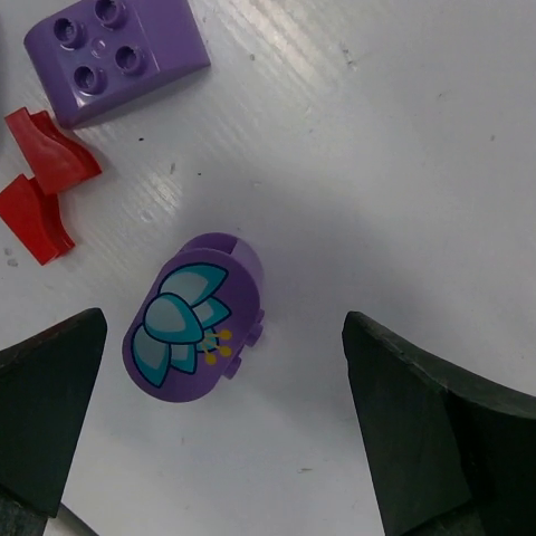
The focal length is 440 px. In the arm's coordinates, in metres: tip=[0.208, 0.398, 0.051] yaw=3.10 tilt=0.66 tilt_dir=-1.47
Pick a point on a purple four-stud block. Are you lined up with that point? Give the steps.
Purple four-stud block: at (115, 54)
Going straight down, the gripper lands at: (225, 314)
Error right in the picture ≈ -0.036 m
Error up in the picture ≈ 0.088 m
Picture right, in the arm's axes = (cos(yaw), sin(yaw)) = (cos(3.10), sin(3.10)) = (-0.999, 0.042)
Picture up, in the arm's axes = (-sin(yaw), cos(yaw)) = (-0.042, -0.999)
Move = error right × picture right + error up × picture up = -0.036 × (-0.999, 0.042) + 0.088 × (-0.042, -0.999) = (0.032, -0.089) m
New position = tip + move = (0.208, 0.398) + (0.032, -0.089) = (0.240, 0.309) m
Length of the move = √(0.032² + (-0.089)²) = 0.095 m
Lined up (within 0.02 m)? 0.095 ≥ 0.02, so no
